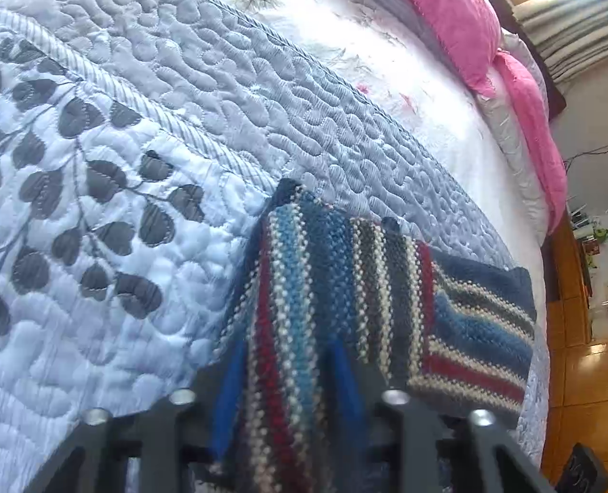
For the log: distance between pixel (303,70) and pixel (238,361)? [mm] Roughly is fine. Leave out the unit. Answer: 252
Pixel (123,111) — depth? [mm] Roughly is fine. Leave out the unit. Answer: 136
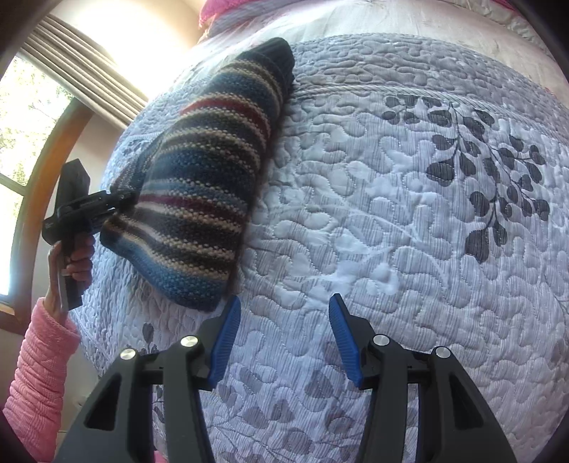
For the log: distance between pixel (393,301) and pixel (408,251)? [mm] Roughly is fine. Leave out the unit. Answer: 37
Pixel (207,211) — depth? [mm] Roughly is fine. Leave out the unit. Answer: 170
